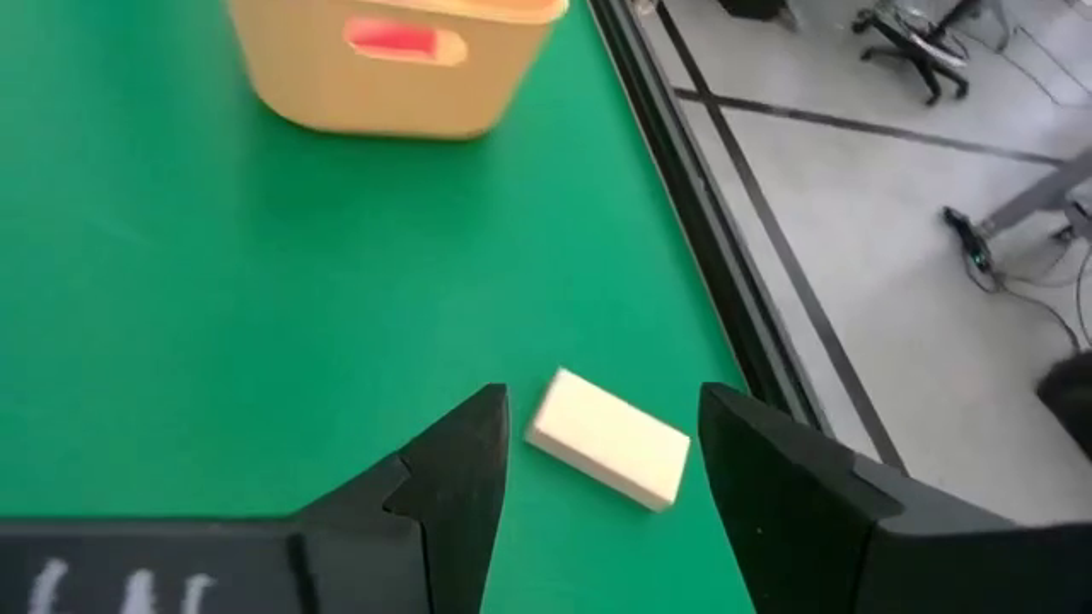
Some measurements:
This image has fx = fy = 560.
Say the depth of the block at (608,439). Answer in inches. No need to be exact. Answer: I'd say 8 inches.
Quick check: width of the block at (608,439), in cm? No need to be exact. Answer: Somewhere near 3 centimetres.
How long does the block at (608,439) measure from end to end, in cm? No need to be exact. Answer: It measures roughly 6 centimetres.
